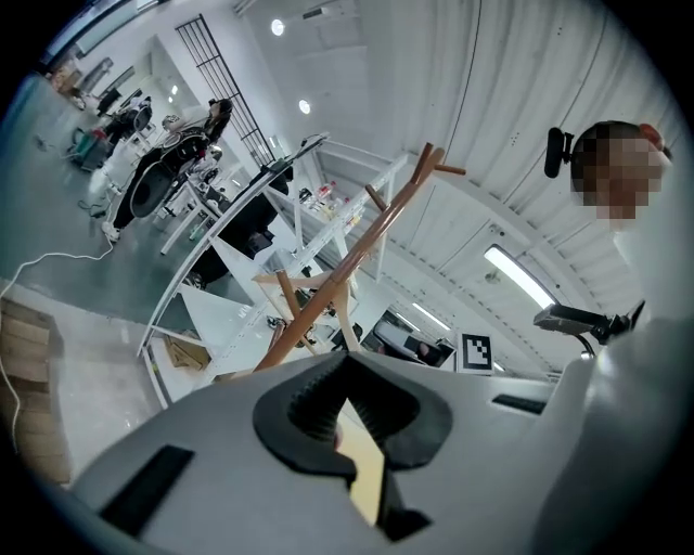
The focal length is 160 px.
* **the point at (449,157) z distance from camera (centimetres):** 119.6
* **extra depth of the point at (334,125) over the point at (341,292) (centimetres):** 142.8
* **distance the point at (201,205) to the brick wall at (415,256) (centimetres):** can't see any brick wall
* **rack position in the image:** (362,249)
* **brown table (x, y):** not in frame
